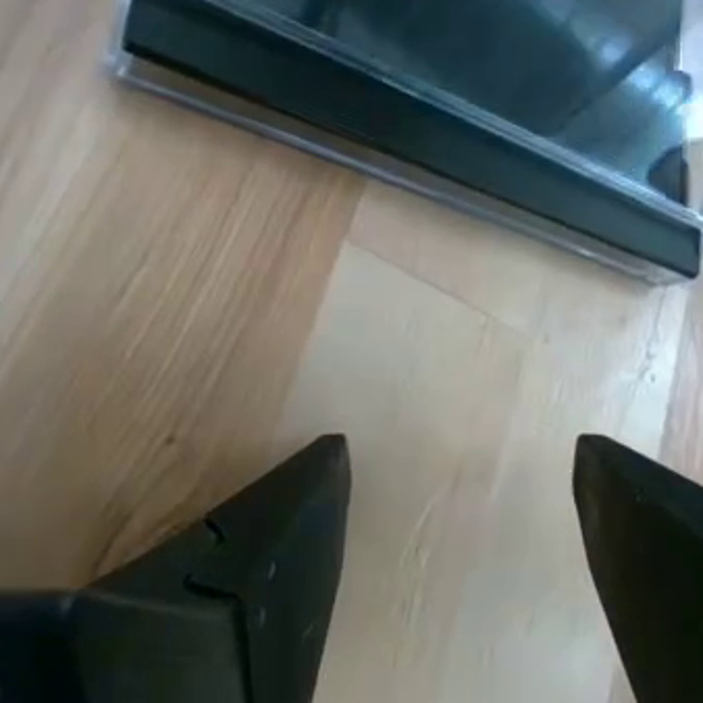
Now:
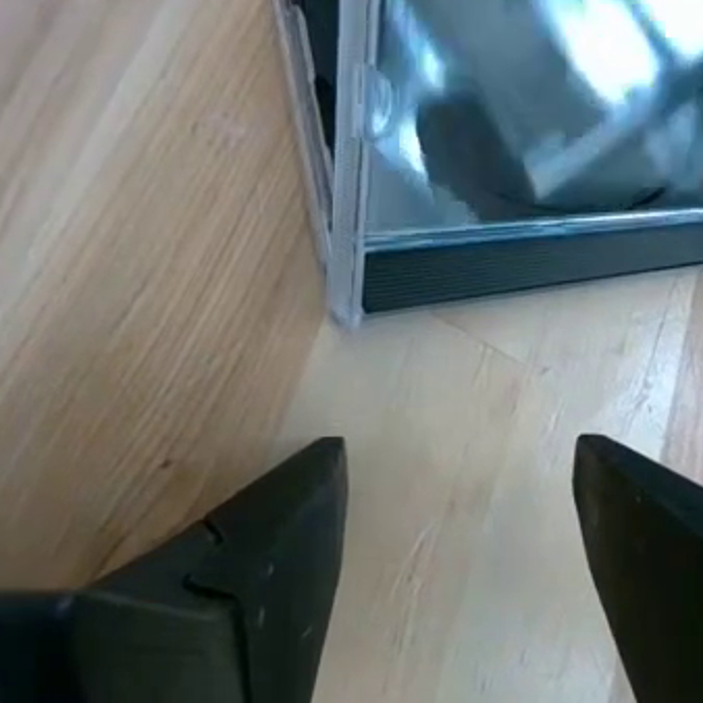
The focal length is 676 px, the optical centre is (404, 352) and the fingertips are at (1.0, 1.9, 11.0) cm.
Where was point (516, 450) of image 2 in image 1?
[521, 420]
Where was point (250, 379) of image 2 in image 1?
[253, 354]
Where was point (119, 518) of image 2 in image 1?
[124, 496]
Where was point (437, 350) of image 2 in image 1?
[440, 321]
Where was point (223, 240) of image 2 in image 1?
[223, 212]
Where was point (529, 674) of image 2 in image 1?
[536, 643]
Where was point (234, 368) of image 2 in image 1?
[237, 343]
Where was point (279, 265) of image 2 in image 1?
[281, 236]
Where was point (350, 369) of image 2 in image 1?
[354, 341]
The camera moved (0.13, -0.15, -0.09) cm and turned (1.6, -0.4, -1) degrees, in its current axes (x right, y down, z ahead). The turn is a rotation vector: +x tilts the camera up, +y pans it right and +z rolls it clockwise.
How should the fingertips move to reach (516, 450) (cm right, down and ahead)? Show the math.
In image 1: (521, 420)
Lens distortion: small
Corrected for the turn = (521, 420) rotated by (-1.6, 0.4, 1) degrees = (525, 441)
Disparity in x = 525 - 516 = 9 px, too small to triangulate
Estimated depth: about 13.1 cm
Right of the camera = (x - centre x) * depth / focal length = (516 - 404) * 13.1 / 676 = 2.2 cm
Down from the camera = (y - centre y) * depth / focal length = (450 - 352) * 13.1 / 676 = 1.9 cm
Offset = (right, down, depth) - fingertips = (2.2, 1.9, 13.1) - (1.0, 1.9, 11.0) = (1.2, 0.0, 2.1) cm
Between the fingers? no
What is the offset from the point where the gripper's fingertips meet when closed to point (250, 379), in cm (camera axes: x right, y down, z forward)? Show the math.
In image 1: (253, 354)
Lens distortion: small
Corrected for the turn = (253, 354) rotated by (-1.6, 0.4, 1) degrees = (258, 370)
Disparity in y = 370 - 379 = -9 px, too small to triangulate
Estimated depth: about 10.5 cm
Right of the camera = (x - centre x) * depth / focal length = (250 - 404) * 10.5 / 676 = -2.4 cm
Down from the camera = (y - centre y) * depth / focal length = (379 - 352) * 10.5 / 676 = 0.4 cm
Offset = (right, down, depth) - fingertips = (-2.4, 0.4, 10.5) - (1.0, 1.9, 11.0) = (-3.4, -1.5, -0.5) cm
Between the fingers? maybe
